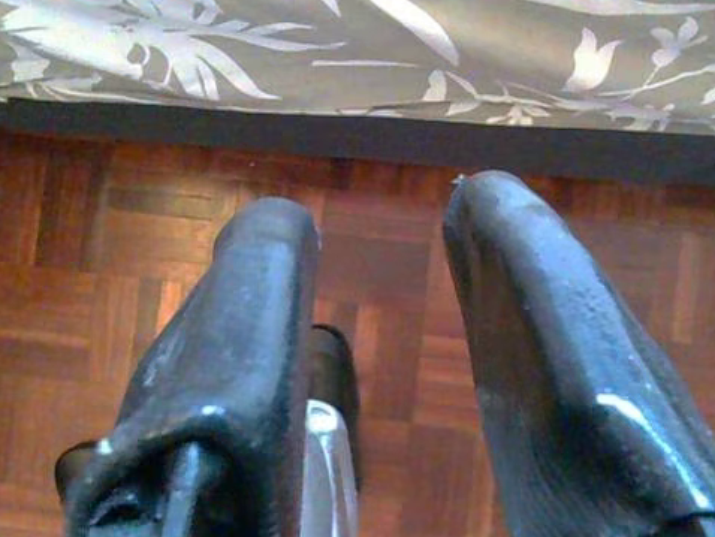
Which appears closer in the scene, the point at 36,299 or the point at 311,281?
the point at 311,281

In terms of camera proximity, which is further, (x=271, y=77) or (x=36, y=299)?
(x=36, y=299)

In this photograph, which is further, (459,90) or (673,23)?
(459,90)

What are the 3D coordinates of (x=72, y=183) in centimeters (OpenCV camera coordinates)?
(-33.9, -10.1, 72.1)

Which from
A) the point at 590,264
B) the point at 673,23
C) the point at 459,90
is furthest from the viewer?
the point at 459,90

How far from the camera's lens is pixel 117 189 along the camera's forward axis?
0.718m

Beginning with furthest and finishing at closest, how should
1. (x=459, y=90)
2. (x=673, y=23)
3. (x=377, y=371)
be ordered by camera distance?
1. (x=377, y=371)
2. (x=459, y=90)
3. (x=673, y=23)

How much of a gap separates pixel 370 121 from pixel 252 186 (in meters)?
0.222

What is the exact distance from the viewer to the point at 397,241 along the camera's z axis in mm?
703

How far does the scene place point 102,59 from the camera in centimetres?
41.9

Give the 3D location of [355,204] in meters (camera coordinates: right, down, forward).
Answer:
(-0.003, -0.074, 0.706)

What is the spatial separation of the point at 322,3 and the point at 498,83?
133 mm

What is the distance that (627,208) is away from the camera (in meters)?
0.706

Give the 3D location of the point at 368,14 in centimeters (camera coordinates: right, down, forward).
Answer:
(0.6, -15.0, 35.6)

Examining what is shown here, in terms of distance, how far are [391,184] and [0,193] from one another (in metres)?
0.467

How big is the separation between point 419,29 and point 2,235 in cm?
59.8

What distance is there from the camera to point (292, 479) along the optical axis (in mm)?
69

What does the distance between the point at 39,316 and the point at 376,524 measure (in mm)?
472

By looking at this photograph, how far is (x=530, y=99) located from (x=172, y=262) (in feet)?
1.511

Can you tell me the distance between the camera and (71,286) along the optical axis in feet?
2.360

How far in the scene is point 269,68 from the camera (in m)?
0.422

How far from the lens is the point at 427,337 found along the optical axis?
70.0cm

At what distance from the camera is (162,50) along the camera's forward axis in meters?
0.413
